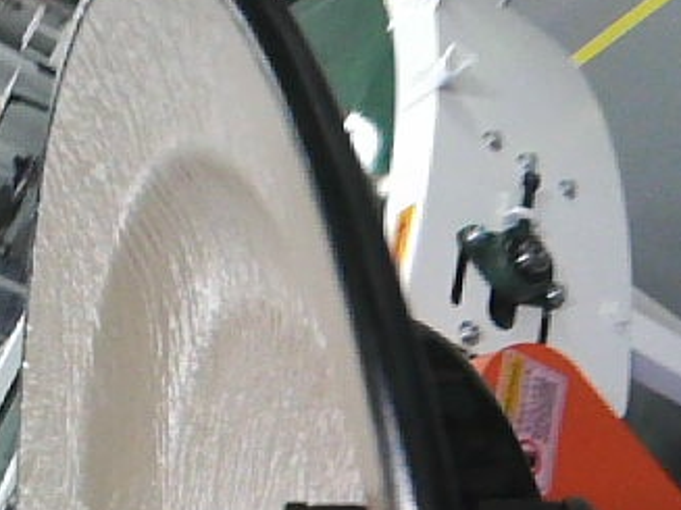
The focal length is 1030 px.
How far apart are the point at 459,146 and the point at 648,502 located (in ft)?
1.106

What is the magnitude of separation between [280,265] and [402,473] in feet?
0.288

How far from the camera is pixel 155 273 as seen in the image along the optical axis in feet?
0.713

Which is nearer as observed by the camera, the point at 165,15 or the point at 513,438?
the point at 513,438

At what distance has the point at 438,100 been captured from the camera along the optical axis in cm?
84.6

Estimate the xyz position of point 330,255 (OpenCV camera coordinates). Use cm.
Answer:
(-0.1, 0.0, 10.6)

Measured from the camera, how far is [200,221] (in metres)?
0.196

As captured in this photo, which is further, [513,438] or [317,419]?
[317,419]

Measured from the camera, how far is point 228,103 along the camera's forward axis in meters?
0.161

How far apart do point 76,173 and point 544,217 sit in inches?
25.32

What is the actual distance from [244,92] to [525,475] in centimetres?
7.1

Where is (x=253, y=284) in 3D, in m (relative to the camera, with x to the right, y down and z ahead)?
(-0.016, 0.005, 0.187)

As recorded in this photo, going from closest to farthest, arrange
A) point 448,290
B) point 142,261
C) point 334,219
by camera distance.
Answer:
point 334,219 < point 142,261 < point 448,290

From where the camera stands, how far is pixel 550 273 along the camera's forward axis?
773mm

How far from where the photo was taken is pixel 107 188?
8.74 inches

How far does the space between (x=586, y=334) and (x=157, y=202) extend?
0.641 metres

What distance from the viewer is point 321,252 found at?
4.23 inches

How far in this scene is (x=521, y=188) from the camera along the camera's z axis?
0.840 meters

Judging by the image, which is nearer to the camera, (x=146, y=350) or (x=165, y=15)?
(x=165, y=15)

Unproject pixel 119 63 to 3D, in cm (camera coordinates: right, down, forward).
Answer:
(-4.0, -3.5, 19.4)

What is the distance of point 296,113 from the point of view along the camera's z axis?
114mm

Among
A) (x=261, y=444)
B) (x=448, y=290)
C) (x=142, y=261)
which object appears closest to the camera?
(x=261, y=444)

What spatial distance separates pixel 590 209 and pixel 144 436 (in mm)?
689
